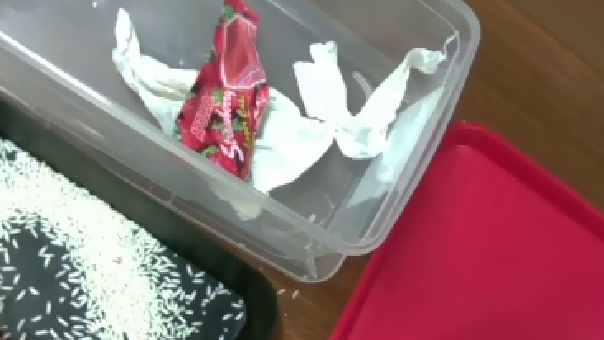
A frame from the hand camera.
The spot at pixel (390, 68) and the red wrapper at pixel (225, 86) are 5.2 inches apart.
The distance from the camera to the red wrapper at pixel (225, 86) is 14.1 inches.
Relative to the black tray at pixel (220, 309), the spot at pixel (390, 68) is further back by 3.1 inches.
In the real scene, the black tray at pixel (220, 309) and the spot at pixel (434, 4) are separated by 9.2 inches, point to point.
